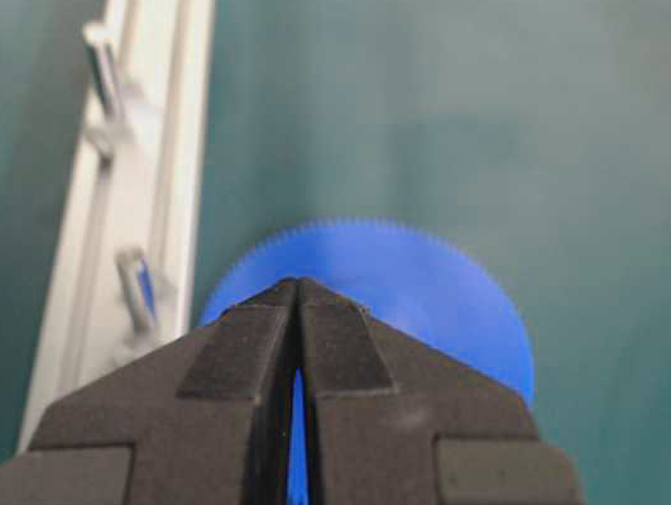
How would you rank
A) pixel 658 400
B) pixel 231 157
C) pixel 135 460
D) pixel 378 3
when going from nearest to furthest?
pixel 135 460 < pixel 658 400 < pixel 231 157 < pixel 378 3

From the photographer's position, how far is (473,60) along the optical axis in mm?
525

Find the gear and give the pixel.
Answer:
[437, 293]

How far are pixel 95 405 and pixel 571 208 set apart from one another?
40.3 cm

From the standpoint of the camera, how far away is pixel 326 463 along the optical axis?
88 millimetres

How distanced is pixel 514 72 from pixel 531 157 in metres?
0.073

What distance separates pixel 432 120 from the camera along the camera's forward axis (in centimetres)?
48.8

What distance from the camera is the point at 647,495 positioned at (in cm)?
36.7

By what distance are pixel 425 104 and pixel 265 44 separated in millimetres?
110

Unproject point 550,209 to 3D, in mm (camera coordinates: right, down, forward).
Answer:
(122, -24, 459)

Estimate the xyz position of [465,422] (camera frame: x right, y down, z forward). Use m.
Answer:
(0.015, 0.019, 0.091)

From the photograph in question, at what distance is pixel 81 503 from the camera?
7.8 cm

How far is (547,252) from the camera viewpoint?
17.40 inches

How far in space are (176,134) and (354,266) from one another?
0.380ft

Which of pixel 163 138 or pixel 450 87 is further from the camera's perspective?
pixel 450 87

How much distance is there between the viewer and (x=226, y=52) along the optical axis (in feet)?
1.667

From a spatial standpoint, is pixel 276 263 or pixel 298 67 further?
pixel 298 67

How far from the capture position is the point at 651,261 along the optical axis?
1.456 feet
